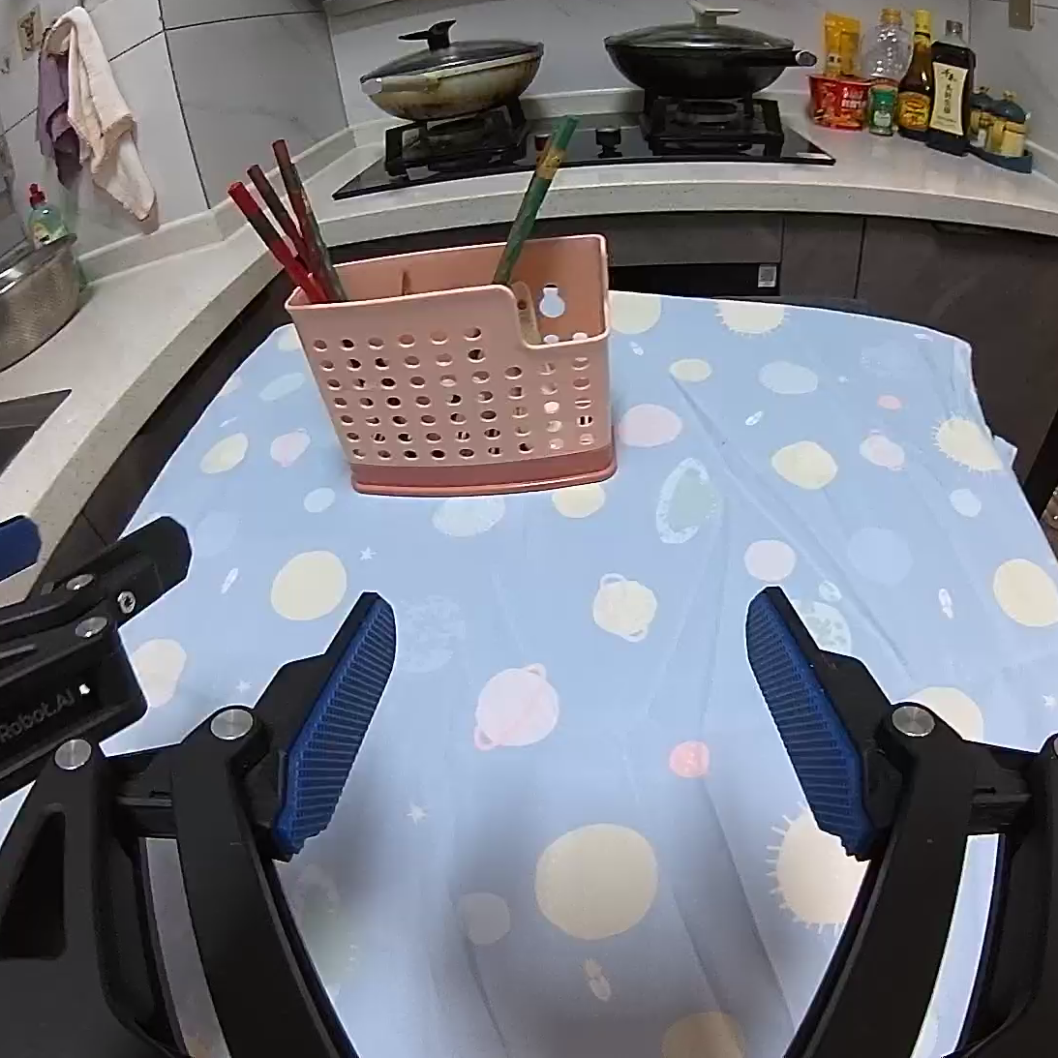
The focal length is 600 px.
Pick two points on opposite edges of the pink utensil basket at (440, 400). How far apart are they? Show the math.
Actual size ≈ 15.8 cm
Opposite edges: (443, 250), (468, 493)
Size in pixels = √((468 - 443)² + (493 - 250)²) = 244 px
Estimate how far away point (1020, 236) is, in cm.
67.9
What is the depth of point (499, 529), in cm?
36.6
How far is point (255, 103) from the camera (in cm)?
80.0
